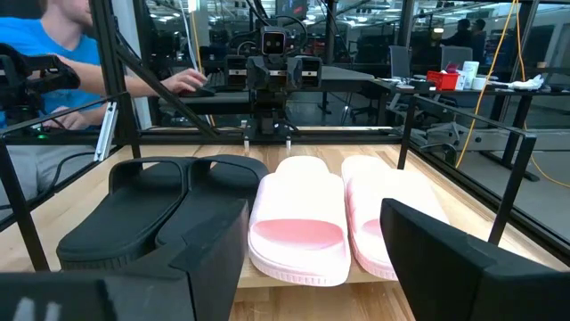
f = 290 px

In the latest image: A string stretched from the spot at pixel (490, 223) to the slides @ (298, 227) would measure 35.0 centimetres.
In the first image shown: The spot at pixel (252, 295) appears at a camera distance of 29.9 centimetres.
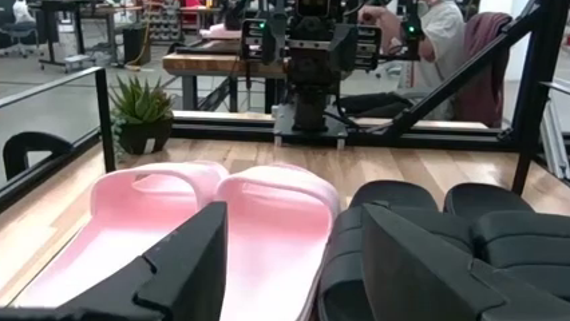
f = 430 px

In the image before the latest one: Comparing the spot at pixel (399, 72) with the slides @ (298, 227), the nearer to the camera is the slides @ (298, 227).
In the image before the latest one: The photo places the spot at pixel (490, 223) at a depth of 43.7 centimetres.
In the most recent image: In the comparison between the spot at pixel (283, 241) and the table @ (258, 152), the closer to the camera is the spot at pixel (283, 241).
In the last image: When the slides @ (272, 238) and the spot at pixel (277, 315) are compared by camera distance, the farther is the slides @ (272, 238).
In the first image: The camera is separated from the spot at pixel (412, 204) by 29.7 centimetres.
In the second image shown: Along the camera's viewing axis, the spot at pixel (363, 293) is 26.4 centimetres out.
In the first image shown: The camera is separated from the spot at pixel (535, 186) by 262.7 centimetres.
